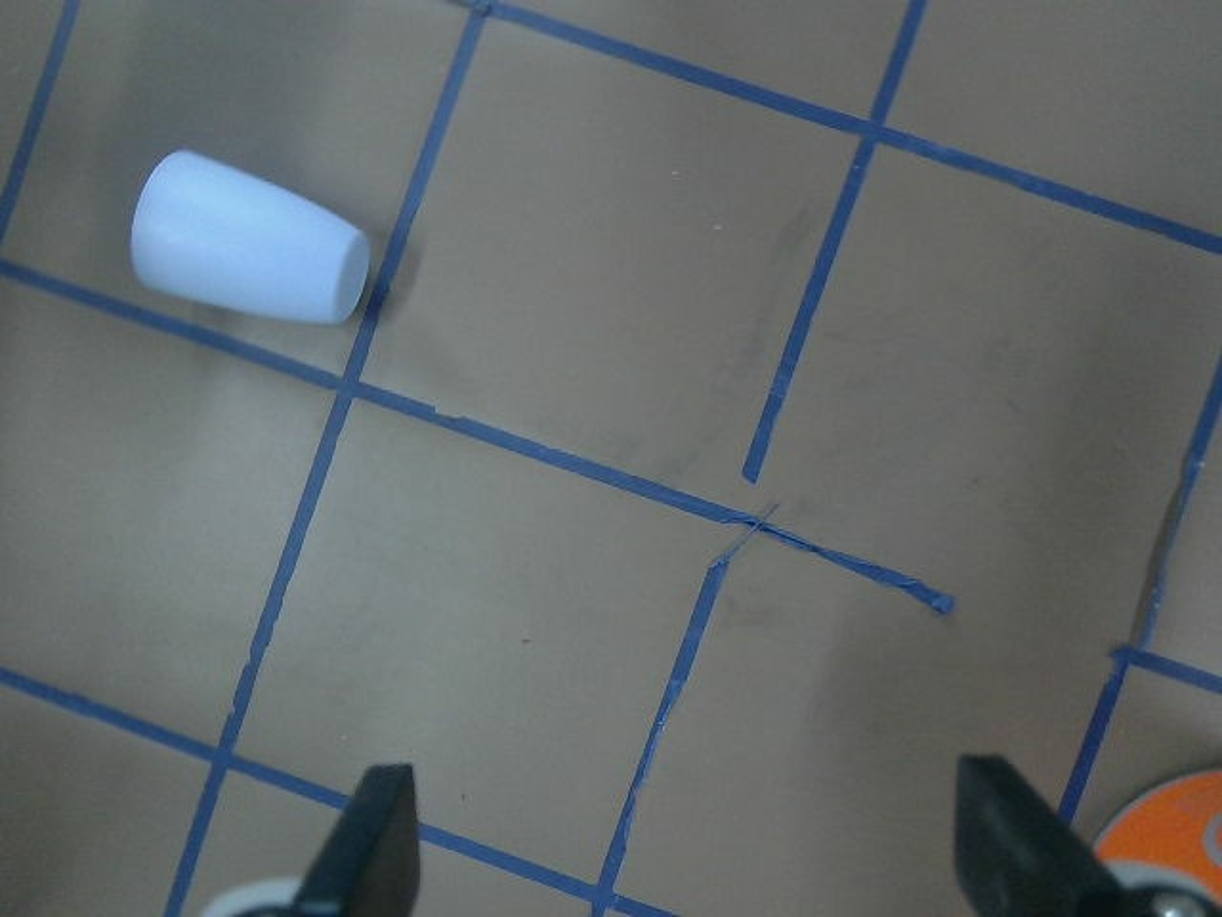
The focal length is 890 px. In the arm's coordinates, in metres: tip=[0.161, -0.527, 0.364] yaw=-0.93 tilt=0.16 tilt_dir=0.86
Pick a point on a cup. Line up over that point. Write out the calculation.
Cup: at (222, 237)
Spot straight below the gripper: (664, 591)
Gap right in the image ≈ -0.228 m
Gap up in the image ≈ 0.195 m
Image right, in the arm's axes = (cos(yaw), sin(yaw)) = (cos(-0.93), sin(-0.93)) = (0.598, -0.802)
Image up, in the arm's axes = (-sin(yaw), cos(yaw)) = (0.802, 0.598)
Move = gap right × image right + gap up × image up = -0.228 × (0.598, -0.802) + 0.195 × (0.802, 0.598) = (0.020, 0.299) m
Goal = tip + move = (0.161, -0.527) + (0.020, 0.299) = (0.181, -0.228) m
Length of the move = √(0.020² + 0.299²) = 0.300 m
Lined up to begin with (within 0.02 m)? 0.300 ≥ 0.02, so no
